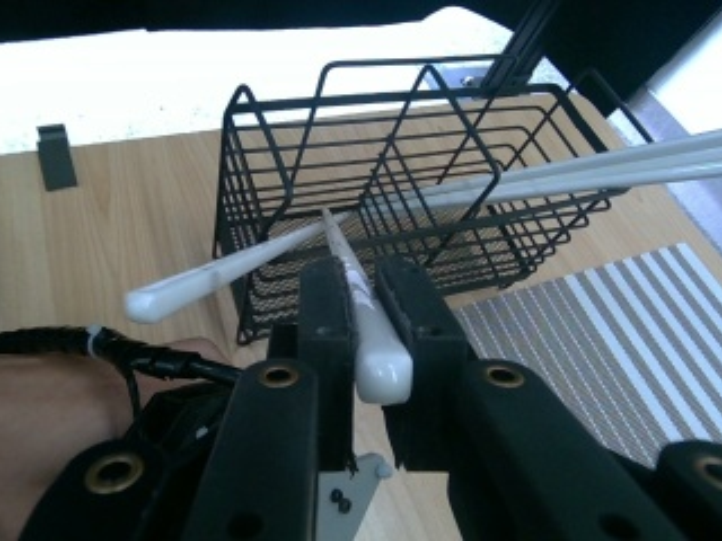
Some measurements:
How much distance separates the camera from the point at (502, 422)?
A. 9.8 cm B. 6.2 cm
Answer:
B
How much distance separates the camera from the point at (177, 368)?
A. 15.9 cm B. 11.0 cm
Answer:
A
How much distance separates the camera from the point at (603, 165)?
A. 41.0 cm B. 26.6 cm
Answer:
B
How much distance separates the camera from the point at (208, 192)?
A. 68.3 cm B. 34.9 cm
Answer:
B
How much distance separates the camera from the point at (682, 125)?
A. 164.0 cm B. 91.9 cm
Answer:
A
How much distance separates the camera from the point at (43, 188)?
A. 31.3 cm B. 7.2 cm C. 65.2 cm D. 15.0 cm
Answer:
A
